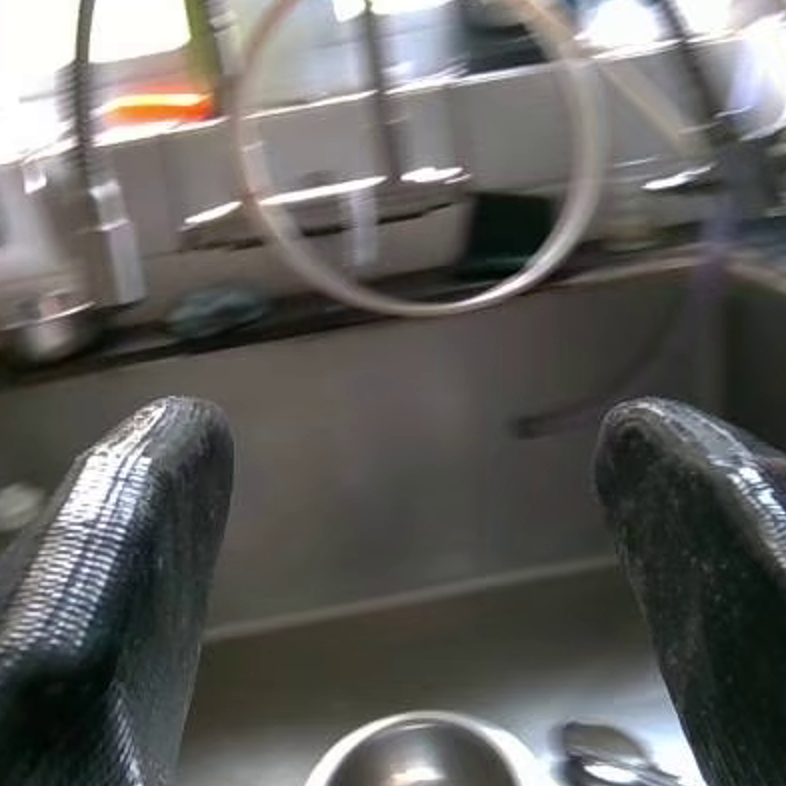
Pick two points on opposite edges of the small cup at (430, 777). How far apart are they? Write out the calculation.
True size: about 12.3 cm
Endpoints: (309, 777), (539, 777)
Apparent size = 539 - 309 = 230 px
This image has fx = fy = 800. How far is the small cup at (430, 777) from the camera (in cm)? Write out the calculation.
Depth = focal length * true size / apparent size = 800 * 12.3 / 230 = 42.8 cm
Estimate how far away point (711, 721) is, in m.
0.073
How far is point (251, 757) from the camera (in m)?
0.491
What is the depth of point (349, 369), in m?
0.542
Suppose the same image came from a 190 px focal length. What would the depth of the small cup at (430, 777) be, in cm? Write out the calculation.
Depth = focal length * true size / apparent size = 190 * 12.3 / 230 = 10.2 cm
